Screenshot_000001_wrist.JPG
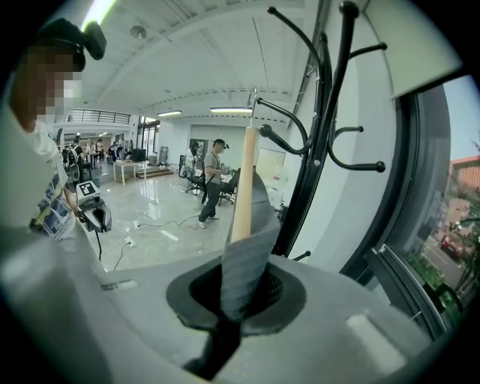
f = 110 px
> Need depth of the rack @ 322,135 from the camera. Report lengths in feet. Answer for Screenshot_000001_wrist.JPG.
About 0.6 feet.
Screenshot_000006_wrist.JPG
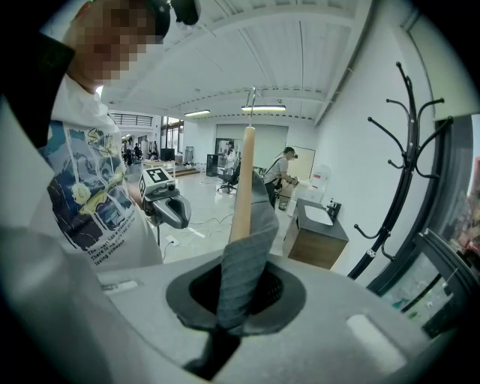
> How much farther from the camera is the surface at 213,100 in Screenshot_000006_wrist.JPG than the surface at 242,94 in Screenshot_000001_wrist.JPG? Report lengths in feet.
2.1 feet.
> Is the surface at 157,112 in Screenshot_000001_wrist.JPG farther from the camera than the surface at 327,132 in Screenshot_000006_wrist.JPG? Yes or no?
Yes.
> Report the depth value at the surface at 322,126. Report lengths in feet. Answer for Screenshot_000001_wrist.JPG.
About 0.6 feet.
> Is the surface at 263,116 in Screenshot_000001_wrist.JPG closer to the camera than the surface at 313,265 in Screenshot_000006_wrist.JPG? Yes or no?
No.
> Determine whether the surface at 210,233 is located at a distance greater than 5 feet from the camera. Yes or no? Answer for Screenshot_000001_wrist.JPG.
Yes.
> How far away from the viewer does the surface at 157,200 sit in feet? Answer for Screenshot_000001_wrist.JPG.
About 8.2 feet.
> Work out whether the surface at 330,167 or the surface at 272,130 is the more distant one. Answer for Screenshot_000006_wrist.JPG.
The surface at 272,130.
